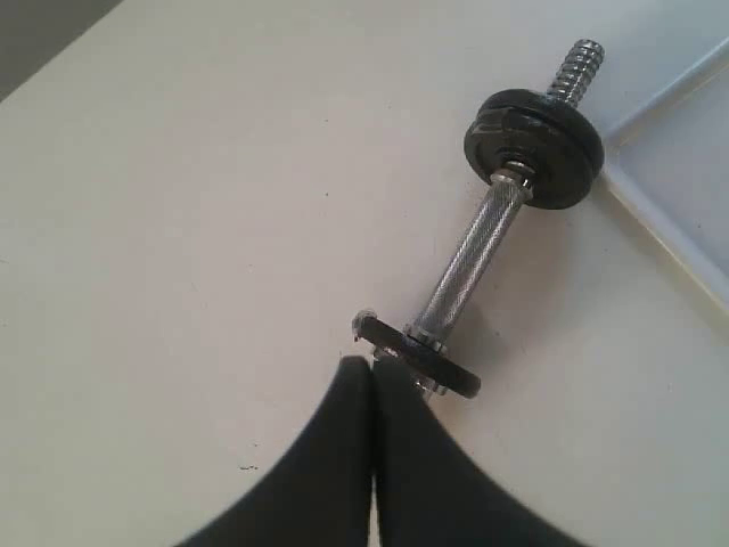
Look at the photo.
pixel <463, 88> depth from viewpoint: 472 mm
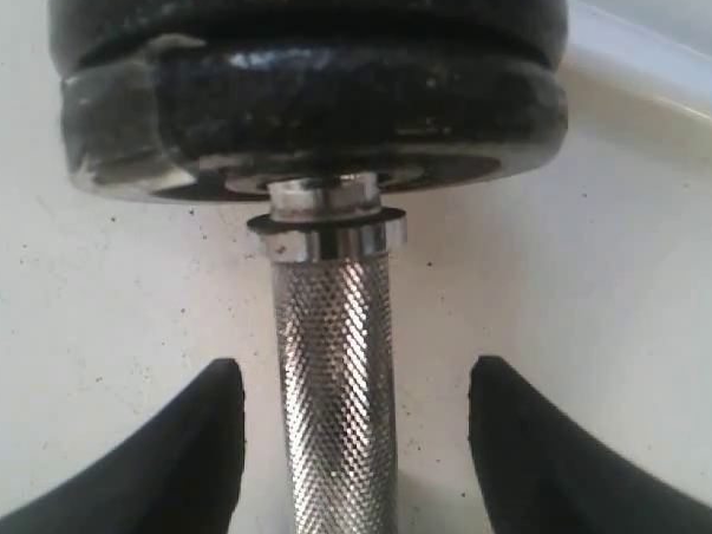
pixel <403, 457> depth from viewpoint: 182 mm
